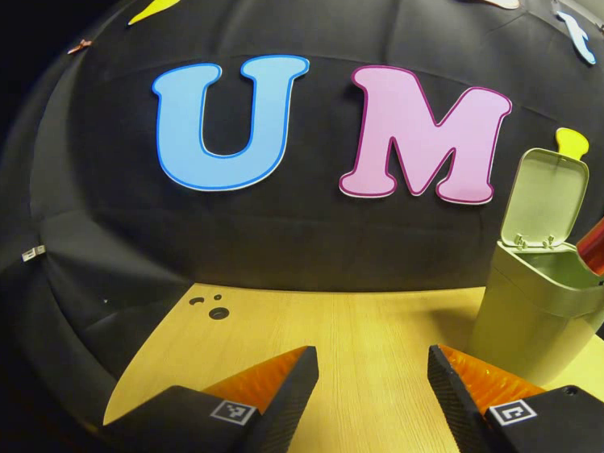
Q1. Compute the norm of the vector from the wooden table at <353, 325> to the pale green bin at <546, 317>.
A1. 40.8 cm

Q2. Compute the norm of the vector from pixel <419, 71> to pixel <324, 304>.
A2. 63.8 cm

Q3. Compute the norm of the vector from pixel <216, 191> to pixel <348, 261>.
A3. 34.0 cm

